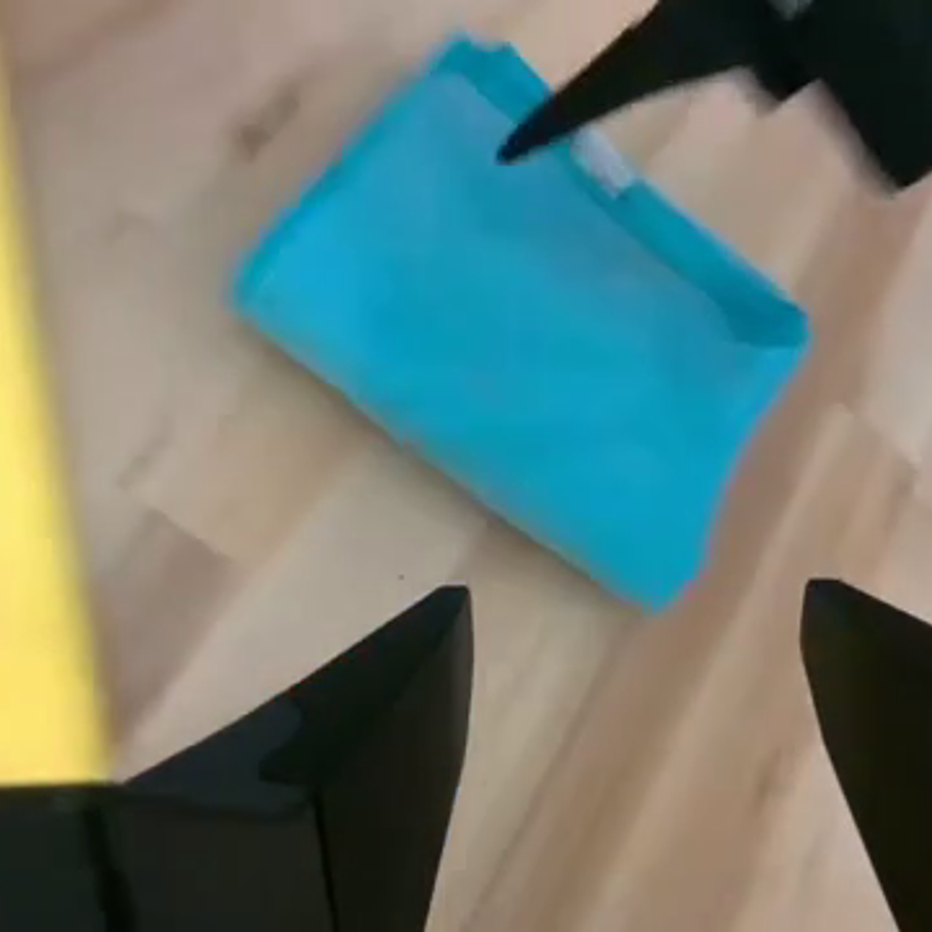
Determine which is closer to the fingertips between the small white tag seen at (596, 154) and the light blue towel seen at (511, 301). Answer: light blue towel
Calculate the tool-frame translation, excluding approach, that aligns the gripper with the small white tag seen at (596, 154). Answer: 0.1 inches to the right, 2.4 inches up
